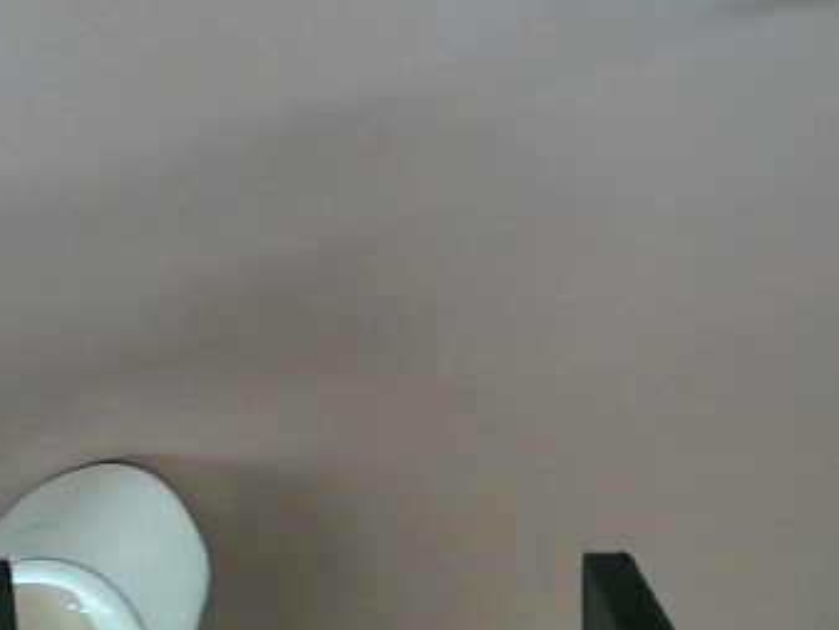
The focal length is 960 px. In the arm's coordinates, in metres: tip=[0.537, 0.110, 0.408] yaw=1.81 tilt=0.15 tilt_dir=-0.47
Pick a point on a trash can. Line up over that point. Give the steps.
Trash can: pixel (90, 618)
Spot straight below the gripper: (421, 141)
Error right in the image ≈ -0.164 m
Error up in the image ≈ -0.221 m
Image right, in the arm's axes = (cos(yaw), sin(yaw)) = (cos(1.81), sin(1.81)) = (-0.237, 0.972)
Image up, in the arm's axes = (-sin(yaw), cos(yaw)) = (-0.972, -0.237)
Move = error right × image right + error up × image up = -0.164 × (-0.237, 0.972) + (-0.221) × (-0.972, -0.237) = (0.254, -0.107) m
Goal = tip + move = (0.537, 0.110) + (0.254, -0.107) = (0.791, 0.003) m
Length of the move = √(0.254² + (-0.107)²) = 0.276 m
Lined up before moving (within 0.02 m)? 0.276 ≥ 0.02, so no
